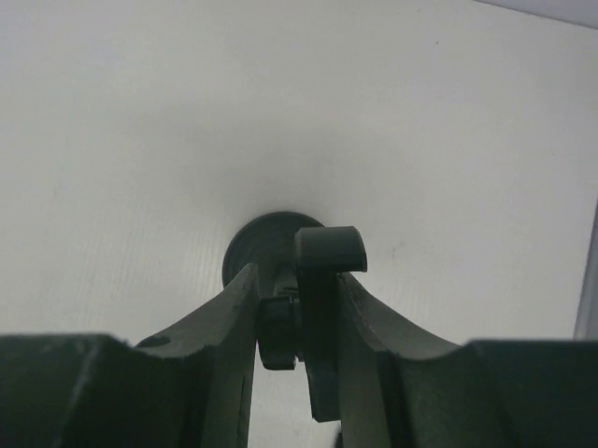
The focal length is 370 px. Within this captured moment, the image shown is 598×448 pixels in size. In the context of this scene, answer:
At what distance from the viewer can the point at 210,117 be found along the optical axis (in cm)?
33.6

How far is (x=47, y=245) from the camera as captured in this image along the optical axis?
326 millimetres

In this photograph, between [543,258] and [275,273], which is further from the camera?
[543,258]

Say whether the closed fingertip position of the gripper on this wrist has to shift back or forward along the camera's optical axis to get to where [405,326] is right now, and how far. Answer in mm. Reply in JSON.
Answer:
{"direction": "back", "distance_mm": 66}

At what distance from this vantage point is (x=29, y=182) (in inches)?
12.77

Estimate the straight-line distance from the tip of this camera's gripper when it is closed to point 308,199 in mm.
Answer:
199

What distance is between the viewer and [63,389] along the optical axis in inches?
1.28

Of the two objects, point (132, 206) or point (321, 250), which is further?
point (132, 206)

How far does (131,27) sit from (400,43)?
0.252 m

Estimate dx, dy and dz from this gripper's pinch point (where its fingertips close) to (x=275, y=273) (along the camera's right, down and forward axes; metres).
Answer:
(-0.021, 0.022, 0.177)

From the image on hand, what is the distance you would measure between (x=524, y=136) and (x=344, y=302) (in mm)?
346

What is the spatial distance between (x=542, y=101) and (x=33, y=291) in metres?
0.517

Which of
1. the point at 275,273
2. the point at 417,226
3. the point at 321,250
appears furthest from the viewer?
the point at 417,226

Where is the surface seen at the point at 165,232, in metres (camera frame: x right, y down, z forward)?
(-0.123, 0.003, 0.333)

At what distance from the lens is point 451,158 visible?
1.159ft

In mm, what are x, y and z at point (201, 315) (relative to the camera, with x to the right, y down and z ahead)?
(-25, 22, 92)

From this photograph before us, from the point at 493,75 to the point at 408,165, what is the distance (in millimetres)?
126

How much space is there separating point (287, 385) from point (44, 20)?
0.400 metres

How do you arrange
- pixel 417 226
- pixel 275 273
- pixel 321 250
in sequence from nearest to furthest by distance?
pixel 321 250 < pixel 275 273 < pixel 417 226

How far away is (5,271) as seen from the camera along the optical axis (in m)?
0.323

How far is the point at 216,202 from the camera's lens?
33.6 cm

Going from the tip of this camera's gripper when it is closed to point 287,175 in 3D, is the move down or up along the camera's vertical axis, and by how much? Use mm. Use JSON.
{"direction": "up", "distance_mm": 68}

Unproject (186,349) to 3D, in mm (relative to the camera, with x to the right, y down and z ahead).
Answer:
(-21, 22, 67)

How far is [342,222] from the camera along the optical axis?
0.346 metres

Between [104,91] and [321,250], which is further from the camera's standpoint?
[104,91]

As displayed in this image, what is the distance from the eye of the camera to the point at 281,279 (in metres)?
0.325

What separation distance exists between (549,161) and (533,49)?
0.112m
